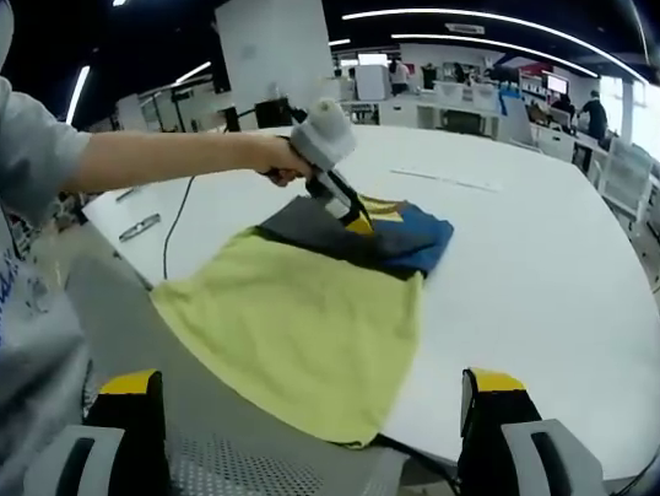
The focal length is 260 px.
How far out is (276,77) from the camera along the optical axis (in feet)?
8.421

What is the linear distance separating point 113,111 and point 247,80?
14.024 ft

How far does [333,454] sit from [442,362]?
144 mm

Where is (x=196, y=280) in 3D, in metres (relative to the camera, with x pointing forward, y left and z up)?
(0.375, 0.213, -0.051)

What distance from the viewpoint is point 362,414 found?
195mm

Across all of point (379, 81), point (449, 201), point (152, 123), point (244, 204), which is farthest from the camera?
point (152, 123)

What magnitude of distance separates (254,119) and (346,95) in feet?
3.981

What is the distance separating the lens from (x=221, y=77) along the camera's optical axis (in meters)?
2.785

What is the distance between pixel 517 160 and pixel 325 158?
0.811 meters

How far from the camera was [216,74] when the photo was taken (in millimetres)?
2760

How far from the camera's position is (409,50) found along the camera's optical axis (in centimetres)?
486.3

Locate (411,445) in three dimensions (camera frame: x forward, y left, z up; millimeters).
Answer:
(169, -75, -169)

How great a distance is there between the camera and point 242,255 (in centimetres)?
41.4

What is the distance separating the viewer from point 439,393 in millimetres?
205

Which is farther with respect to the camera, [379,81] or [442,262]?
[379,81]

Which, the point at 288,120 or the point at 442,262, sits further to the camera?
the point at 288,120

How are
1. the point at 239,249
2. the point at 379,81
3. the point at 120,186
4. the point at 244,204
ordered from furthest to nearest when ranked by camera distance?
the point at 379,81, the point at 244,204, the point at 239,249, the point at 120,186

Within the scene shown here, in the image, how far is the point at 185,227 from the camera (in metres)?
0.542

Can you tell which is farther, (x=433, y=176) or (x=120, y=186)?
(x=433, y=176)

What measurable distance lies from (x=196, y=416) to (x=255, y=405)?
6.3 cm

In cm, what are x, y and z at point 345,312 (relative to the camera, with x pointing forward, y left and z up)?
(30.1, -1.9, -7.6)

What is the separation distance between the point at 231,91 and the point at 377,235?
3.474 metres

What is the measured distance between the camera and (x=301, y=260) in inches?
15.34
